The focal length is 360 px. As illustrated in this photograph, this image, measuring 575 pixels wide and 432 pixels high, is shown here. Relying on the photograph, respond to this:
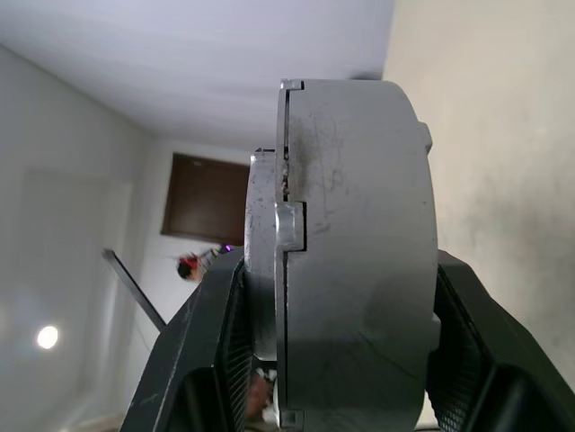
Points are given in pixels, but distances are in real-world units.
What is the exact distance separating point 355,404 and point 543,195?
199mm

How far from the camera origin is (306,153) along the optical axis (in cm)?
7.1

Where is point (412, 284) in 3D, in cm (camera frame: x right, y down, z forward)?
(2.3, 1.2, 6.3)

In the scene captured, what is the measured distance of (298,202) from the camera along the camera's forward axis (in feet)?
0.216

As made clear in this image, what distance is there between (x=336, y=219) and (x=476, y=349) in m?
0.032

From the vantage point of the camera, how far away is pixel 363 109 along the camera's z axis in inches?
3.04

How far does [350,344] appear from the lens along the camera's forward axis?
2.55 inches

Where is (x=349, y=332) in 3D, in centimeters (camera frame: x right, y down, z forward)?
(1.2, 2.1, 6.5)

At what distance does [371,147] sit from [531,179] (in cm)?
19.7

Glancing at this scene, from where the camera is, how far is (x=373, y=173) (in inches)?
2.71

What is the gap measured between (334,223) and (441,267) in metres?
0.028

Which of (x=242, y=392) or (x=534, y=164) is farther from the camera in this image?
(x=534, y=164)

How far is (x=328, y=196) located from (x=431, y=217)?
0.019 m

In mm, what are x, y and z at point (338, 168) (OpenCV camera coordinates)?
(11, -9, 70)

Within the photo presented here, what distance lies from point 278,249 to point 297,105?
34 millimetres

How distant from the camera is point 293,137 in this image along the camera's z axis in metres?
0.074

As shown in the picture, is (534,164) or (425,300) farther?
(534,164)

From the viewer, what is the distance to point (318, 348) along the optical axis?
0.065m

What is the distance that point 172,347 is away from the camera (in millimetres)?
62

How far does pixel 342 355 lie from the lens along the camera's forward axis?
65 mm
